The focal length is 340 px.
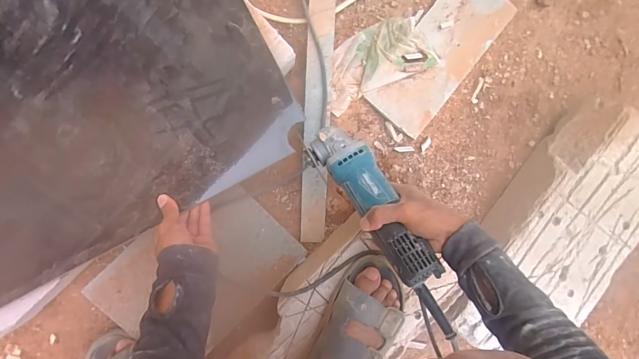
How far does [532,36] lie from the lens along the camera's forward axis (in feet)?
2.115

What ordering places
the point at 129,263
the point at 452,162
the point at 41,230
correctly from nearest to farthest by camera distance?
1. the point at 41,230
2. the point at 129,263
3. the point at 452,162

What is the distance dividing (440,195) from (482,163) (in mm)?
100

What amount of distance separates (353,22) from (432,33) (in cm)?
14.6

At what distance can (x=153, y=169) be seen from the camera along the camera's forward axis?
477 mm

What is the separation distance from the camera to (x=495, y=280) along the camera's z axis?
36.1cm

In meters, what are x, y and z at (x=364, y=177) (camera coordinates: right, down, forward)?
(0.059, -0.002, 0.448)

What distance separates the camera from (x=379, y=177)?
1.486ft

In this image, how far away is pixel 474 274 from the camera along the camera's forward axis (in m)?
0.378

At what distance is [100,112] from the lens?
1.568ft

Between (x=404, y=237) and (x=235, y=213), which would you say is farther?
(x=235, y=213)

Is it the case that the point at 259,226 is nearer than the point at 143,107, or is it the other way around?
the point at 143,107

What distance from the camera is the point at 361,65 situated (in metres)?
0.600

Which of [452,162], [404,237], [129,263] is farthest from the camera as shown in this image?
[452,162]

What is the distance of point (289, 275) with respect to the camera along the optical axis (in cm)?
58.6

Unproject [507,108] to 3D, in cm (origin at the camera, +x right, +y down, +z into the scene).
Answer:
(35.2, -13.3, 64.2)

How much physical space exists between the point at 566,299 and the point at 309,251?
437 mm

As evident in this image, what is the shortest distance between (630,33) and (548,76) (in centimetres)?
19.8

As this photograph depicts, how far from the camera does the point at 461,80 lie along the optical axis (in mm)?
627

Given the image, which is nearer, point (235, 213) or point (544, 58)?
point (235, 213)

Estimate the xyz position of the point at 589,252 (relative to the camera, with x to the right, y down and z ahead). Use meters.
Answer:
(0.449, 0.121, 0.571)

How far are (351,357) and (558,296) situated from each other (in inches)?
14.67

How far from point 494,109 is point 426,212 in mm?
356
